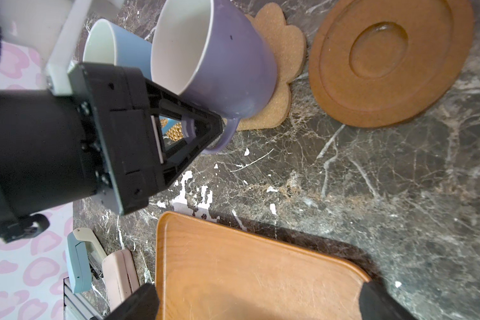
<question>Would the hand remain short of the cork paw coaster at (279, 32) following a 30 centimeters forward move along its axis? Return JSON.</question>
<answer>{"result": false}</answer>
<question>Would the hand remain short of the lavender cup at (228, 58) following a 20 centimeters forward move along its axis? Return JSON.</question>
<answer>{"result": false}</answer>
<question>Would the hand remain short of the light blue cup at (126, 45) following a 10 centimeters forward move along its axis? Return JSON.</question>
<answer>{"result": true}</answer>
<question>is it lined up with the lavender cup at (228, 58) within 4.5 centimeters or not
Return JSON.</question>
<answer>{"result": false}</answer>
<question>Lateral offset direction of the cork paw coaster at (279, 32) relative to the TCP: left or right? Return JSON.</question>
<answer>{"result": "right"}</answer>
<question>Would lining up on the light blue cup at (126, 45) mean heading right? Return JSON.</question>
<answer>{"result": false}</answer>
